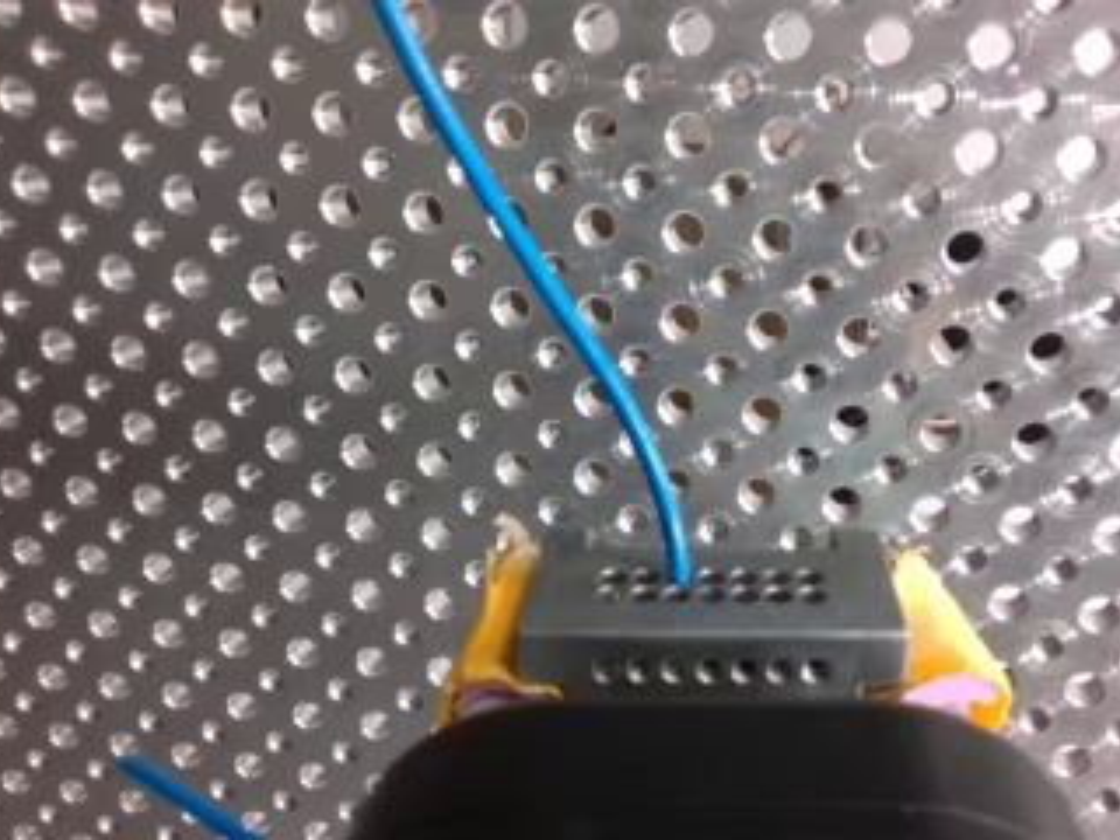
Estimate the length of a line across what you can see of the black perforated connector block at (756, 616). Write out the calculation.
Real size ≈ 4.3 cm
Endpoints: (523, 616), (901, 616)
Size in pixels = 901 − 523 = 378 px
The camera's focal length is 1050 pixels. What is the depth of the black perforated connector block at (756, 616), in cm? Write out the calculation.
Distance from the camera = focal length × real size ÷ size in pixels = 1050 × 4.3 ÷ 378 = 11.9 cm
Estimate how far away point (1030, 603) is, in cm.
24.6
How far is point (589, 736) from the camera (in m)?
0.085
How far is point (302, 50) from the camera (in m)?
0.233
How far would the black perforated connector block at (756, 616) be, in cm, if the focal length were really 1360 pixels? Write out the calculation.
Distance from the camera = focal length × real size ÷ size in pixels = 1360 × 4.3 ÷ 378 = 15.5 cm
